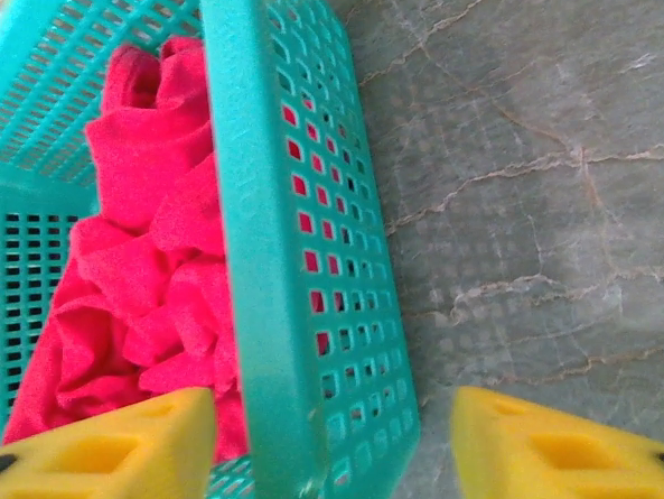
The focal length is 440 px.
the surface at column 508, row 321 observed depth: 153 mm.
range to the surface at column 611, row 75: 135 mm.
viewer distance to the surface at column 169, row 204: 167 mm.
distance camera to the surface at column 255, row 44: 89 mm.
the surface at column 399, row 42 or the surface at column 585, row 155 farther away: The surface at column 399, row 42.
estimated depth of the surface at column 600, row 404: 134 mm.
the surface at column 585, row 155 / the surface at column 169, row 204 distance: 147 mm.
